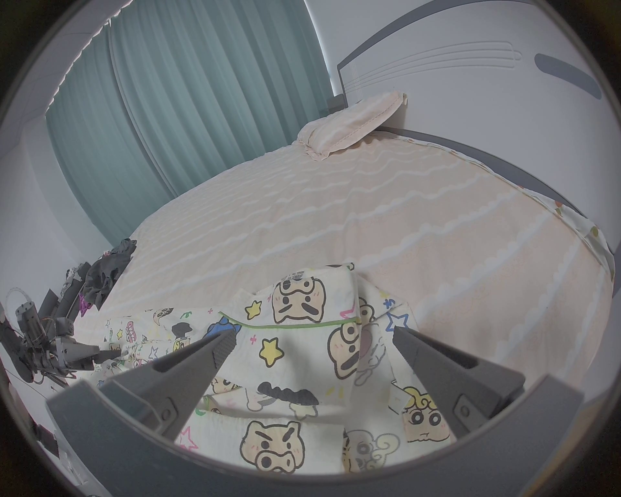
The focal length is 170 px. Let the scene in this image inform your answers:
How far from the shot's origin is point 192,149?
1.162 metres

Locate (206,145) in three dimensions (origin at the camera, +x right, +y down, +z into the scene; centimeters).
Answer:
(-90.7, -90.5, 117.7)

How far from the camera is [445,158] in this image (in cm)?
32.0

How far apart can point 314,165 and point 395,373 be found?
20.70 inches

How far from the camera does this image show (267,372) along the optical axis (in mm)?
106

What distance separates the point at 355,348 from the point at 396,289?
0.079m

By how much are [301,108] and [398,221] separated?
5.053 feet

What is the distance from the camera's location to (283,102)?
3.651ft

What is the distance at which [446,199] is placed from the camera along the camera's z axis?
0.702 ft

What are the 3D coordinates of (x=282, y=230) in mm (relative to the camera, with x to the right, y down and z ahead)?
(-46, -31, 279)

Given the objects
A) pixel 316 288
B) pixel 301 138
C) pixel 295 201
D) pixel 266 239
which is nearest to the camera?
pixel 316 288

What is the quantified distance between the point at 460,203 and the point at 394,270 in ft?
0.571

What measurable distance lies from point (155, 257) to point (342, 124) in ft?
2.545

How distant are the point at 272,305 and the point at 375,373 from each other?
100 mm

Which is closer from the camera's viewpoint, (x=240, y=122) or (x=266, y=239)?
(x=266, y=239)

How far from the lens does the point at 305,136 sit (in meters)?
0.783

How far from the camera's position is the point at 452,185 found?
0.772 ft

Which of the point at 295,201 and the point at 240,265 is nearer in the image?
the point at 240,265

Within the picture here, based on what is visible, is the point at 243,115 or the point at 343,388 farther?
the point at 243,115

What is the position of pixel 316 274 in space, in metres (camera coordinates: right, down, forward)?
(0.005, 0.020, 0.135)

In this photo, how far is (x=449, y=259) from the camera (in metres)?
0.150

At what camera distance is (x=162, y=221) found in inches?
28.42

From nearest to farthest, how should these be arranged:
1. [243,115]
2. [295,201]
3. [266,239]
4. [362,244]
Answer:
1. [362,244]
2. [266,239]
3. [295,201]
4. [243,115]
